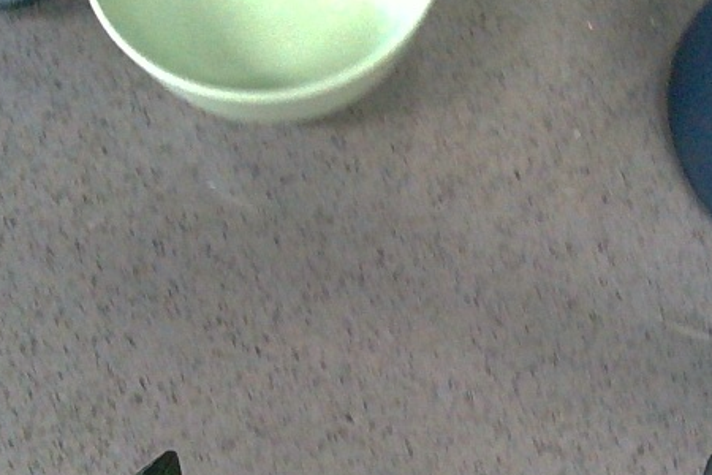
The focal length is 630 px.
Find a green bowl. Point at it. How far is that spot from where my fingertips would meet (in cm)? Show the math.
Where the fingertips would meet: at (425, 469), depth: about 10.0 cm
Green bowl: at (265, 30), depth: about 28.5 cm
Forward = object depth - fingertip depth = 28.5 - 10.0 = 18.5 cm
Right of the fingertips: about -5.8 cm
Down from the fingertips: about -15.7 cm
Total distance = sqrt(forward^2 + right^2 + down^2) = sqrt(18.5^2 + (-5.8)^2 + (-15.7)^2) = 24.9 cm
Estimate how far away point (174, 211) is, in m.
0.269
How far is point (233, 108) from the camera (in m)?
0.230
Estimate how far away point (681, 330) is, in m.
0.264
